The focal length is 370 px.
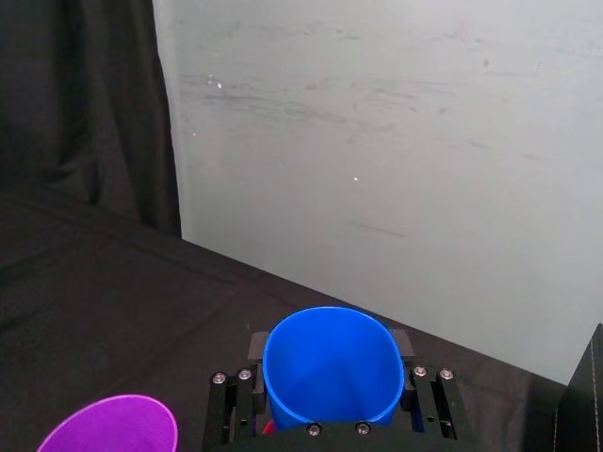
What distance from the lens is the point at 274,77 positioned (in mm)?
686

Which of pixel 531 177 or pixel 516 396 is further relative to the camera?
pixel 531 177

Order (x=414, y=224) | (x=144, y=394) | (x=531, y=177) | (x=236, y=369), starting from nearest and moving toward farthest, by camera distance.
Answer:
(x=144, y=394)
(x=236, y=369)
(x=531, y=177)
(x=414, y=224)

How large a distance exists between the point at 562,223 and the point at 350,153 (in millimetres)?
344

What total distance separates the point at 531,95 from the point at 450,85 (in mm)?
108

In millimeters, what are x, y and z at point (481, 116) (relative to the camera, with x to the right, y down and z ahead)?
(258, -169, 538)

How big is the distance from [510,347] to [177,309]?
22.31 inches

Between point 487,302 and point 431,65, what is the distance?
0.400 meters

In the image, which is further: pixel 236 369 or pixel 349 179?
pixel 349 179

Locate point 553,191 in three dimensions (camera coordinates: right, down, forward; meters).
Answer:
(0.355, -0.058, 0.525)

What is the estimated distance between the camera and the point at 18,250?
1.606 feet

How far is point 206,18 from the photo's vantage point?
0.713 metres

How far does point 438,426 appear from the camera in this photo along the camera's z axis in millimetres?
136

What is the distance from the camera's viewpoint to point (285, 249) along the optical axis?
0.827m

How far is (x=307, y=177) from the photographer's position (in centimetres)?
72.7

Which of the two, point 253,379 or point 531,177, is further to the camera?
point 531,177

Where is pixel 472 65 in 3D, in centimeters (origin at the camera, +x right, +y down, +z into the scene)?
(23.7, -23.7, 52.2)

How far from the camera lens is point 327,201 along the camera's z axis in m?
0.723

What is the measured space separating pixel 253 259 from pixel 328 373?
71.7cm

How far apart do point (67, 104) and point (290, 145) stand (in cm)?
44.6

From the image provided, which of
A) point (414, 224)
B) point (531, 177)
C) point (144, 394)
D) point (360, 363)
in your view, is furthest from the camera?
point (414, 224)

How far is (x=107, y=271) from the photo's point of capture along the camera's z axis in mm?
453

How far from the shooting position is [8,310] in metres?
0.381
